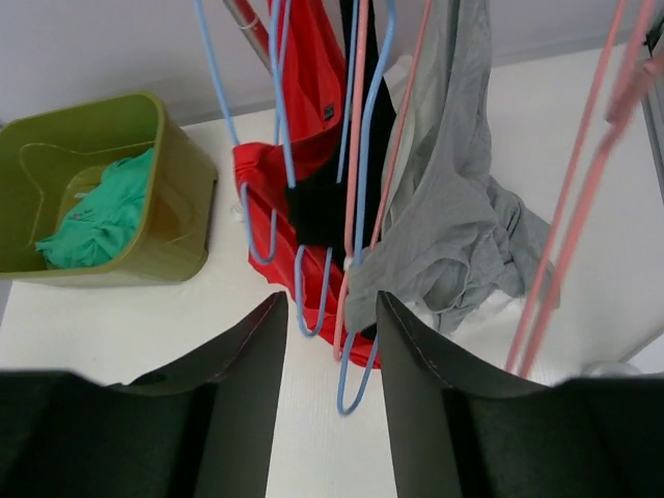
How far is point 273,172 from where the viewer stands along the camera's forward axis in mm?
286

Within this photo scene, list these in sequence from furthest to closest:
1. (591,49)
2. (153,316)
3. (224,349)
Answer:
(153,316)
(591,49)
(224,349)

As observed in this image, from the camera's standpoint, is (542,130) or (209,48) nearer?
(542,130)

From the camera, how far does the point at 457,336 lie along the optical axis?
0.507 metres

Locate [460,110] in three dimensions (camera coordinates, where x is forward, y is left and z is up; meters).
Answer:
(0.299, -0.094, 0.107)

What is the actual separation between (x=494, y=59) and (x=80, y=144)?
0.720 meters

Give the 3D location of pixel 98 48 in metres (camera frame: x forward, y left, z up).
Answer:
(0.641, 0.376, 0.329)

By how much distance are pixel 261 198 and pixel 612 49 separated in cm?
56.7

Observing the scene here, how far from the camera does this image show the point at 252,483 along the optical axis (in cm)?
9.7

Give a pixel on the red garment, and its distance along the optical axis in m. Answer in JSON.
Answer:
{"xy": [312, 73], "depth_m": 0.426}

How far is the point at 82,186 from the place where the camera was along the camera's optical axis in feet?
2.588

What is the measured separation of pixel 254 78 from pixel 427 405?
71.5 cm

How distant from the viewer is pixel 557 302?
18.80 inches

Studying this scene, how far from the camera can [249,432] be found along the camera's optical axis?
92 millimetres

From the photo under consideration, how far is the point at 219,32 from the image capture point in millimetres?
601

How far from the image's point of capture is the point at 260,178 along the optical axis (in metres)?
0.276

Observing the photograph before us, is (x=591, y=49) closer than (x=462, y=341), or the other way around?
(x=462, y=341)

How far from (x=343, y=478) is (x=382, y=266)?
394 mm
